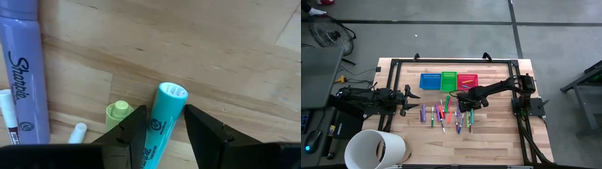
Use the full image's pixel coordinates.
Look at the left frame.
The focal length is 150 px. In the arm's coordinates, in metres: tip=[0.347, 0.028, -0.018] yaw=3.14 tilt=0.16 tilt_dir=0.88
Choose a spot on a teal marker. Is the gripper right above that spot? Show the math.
Teal marker: pixel (162, 123)
Spot straight below the gripper: (167, 110)
Gap right in the picture: about -0.003 m
Gap up in the picture: about -0.003 m
Picture right, in the arm's axes = (cos(yaw), sin(yaw)) = (cos(3.14), sin(3.14)) = (-1.000, 0.002)
Picture up, in the arm's axes = (-sin(yaw), cos(yaw)) = (-0.002, -1.000)
Move = gap right * picture right + gap up * picture up = -0.003 * (-1.000, 0.002) + (-0.003) * (-0.002, -1.000) = (0.003, 0.003) m
Goal = tip + move = (0.347, 0.028) + (0.003, 0.003) = (0.350, 0.031) m
Length of the move = sqrt(0.003^2 + 0.003^2) = 0.004 m
Lined up (within 0.02 m)? 0.004 < 0.02, so yes
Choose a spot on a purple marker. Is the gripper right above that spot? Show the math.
Purple marker: pixel (23, 80)
Spot straight below the gripper: (167, 110)
Gap right in the picture: about -0.084 m
Gap up in the picture: about 0.028 m
Picture right, in the arm's axes = (cos(yaw), sin(yaw)) = (cos(3.14), sin(3.14)) = (-1.000, 0.002)
Picture up, in the arm's axes = (-sin(yaw), cos(yaw)) = (-0.002, -1.000)
Move = gap right * picture right + gap up * picture up = -0.084 * (-1.000, 0.002) + 0.028 * (-0.002, -1.000) = (0.084, -0.028) m
Goal = tip + move = (0.347, 0.028) + (0.084, -0.028) = (0.431, 0.000) m
Length of the move = sqrt(0.084^2 + (-0.028)^2) = 0.089 m
Lined up (within 0.02 m)? 0.089 >= 0.02, so no
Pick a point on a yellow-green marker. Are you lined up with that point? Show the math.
Yellow-green marker: pixel (116, 112)
Spot straight below the gripper: (167, 110)
Gap right in the picture: about -0.035 m
Gap up in the picture: about 0.001 m
Picture right, in the arm's axes = (cos(yaw), sin(yaw)) = (cos(3.14), sin(3.14)) = (-1.000, 0.002)
Picture up, in the arm's axes = (-sin(yaw), cos(yaw)) = (-0.002, -1.000)
Move = gap right * picture right + gap up * picture up = -0.035 * (-1.000, 0.002) + 0.001 * (-0.002, -1.000) = (0.035, -0.001) m
Goal = tip + move = (0.347, 0.028) + (0.035, -0.001) = (0.382, 0.027) m
Length of the move = sqrt(0.035^2 + (-0.001)^2) = 0.035 m
Lined up (within 0.02 m)? 0.035 >= 0.02, so no
